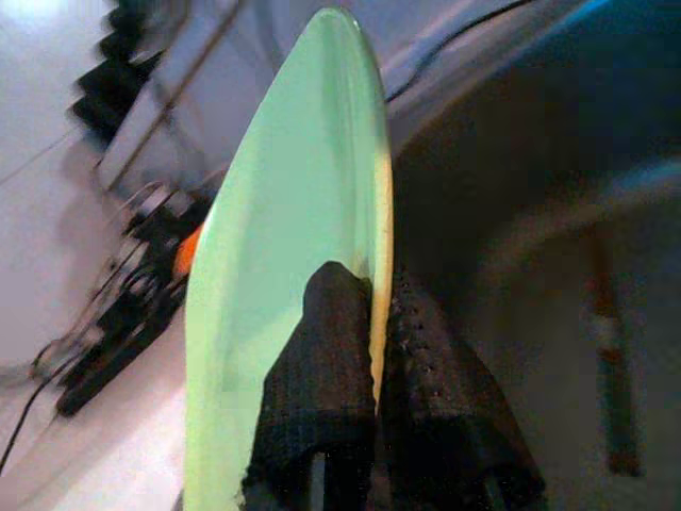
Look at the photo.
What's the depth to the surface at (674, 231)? 33.1 centimeters
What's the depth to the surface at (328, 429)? 5.7 centimeters
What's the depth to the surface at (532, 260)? 40.3 centimeters
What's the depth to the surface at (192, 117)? 63.3 centimeters
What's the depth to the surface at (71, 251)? 80.3 centimeters
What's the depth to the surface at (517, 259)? 41.0 centimeters
